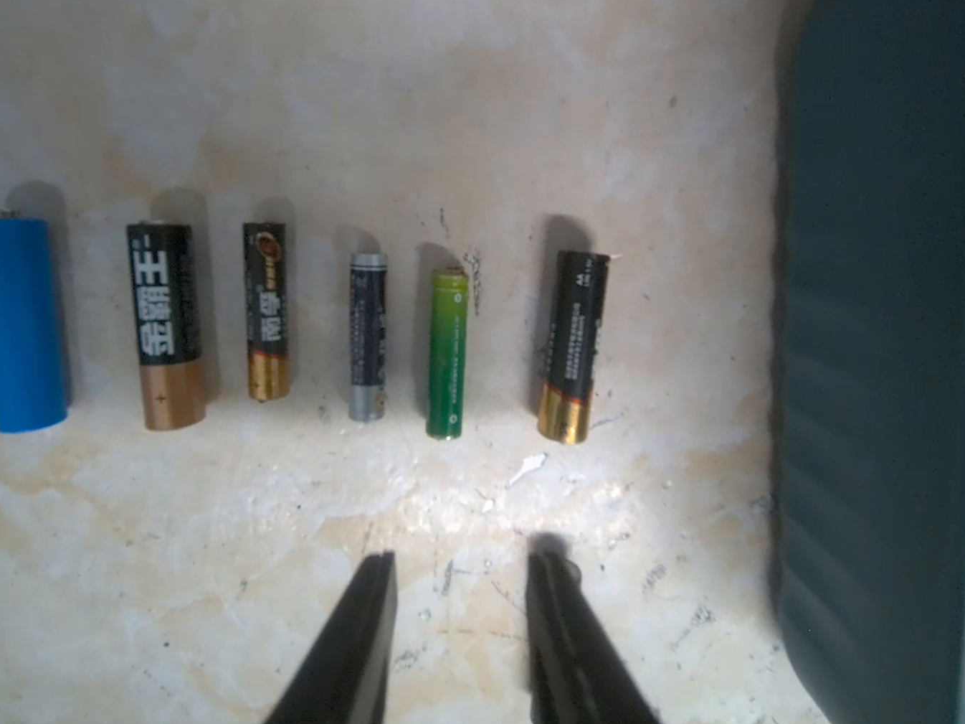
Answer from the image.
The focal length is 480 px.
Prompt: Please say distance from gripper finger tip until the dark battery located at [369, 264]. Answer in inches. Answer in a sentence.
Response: Measured at the fingertips, my distance to the dark battery located at [369, 264] is 2.8in.

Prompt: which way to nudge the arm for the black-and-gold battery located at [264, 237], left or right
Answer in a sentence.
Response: In the photo, the black-and-gold battery located at [264, 237] is found to the left of the gripper.

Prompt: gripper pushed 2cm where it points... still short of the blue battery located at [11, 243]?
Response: yes

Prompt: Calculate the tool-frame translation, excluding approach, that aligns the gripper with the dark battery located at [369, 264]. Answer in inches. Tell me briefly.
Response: You'd move 1.1in left and 1.6in up.

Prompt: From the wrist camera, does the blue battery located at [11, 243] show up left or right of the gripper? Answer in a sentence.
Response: Horizontally, the blue battery located at [11, 243] is offset from the gripper to the left.

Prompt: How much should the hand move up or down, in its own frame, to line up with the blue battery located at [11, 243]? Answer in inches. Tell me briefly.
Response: Shift 1.9in up.

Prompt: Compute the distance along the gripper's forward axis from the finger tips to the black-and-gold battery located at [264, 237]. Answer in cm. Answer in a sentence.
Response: In the gripper's forward direction, the gap from the tips to the black-and-gold battery located at [264, 237] measures 5.1cm.

